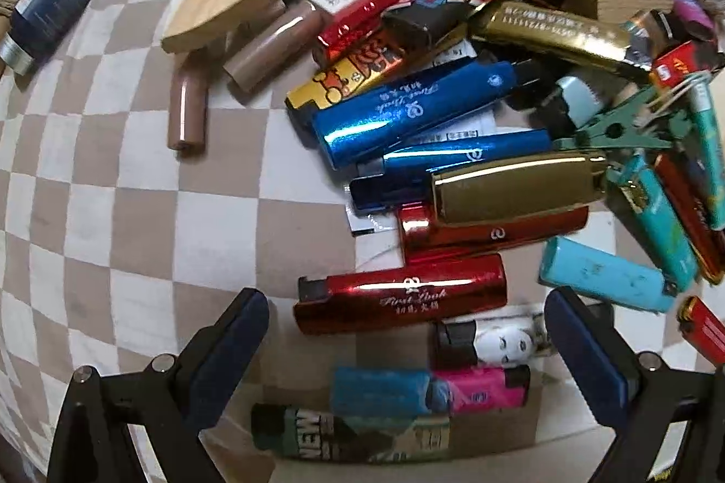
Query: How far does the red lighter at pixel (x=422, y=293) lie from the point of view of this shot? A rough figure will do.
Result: 5 in
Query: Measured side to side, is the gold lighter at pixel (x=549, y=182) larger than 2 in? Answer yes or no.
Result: no
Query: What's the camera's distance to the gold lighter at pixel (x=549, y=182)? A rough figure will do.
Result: 4 in
